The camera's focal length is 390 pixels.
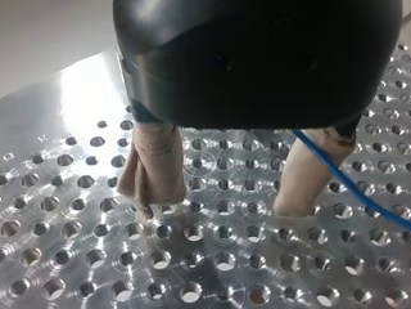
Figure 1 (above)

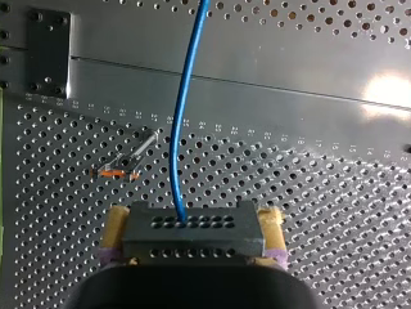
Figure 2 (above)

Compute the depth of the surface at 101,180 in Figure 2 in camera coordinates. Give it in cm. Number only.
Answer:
49.8
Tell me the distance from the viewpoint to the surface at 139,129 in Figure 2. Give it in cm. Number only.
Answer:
47.8
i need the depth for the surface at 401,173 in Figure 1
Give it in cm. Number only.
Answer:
20.2
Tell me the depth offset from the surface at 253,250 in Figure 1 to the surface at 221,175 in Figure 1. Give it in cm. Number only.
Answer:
2.9
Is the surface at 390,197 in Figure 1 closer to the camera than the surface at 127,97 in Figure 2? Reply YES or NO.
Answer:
YES
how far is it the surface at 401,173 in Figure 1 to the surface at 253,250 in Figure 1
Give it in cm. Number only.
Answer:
9.2
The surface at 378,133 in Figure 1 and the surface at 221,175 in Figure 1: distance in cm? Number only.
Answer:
9.6
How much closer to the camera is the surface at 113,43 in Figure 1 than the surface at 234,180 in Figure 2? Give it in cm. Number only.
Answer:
19.9
